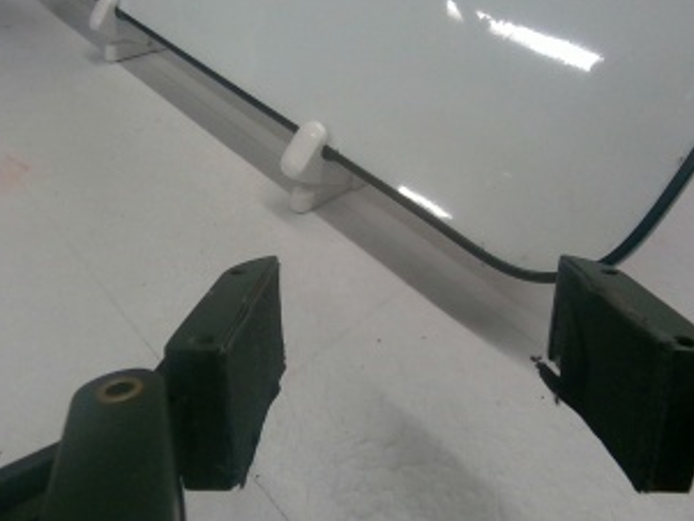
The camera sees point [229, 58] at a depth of 22.0 cm.
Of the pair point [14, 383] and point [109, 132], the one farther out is point [109, 132].
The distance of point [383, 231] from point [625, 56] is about 10.0 cm.
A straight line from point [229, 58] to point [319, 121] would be 6.1 cm long.
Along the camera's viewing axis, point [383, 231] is 19.9 cm out.
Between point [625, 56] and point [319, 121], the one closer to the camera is point [625, 56].
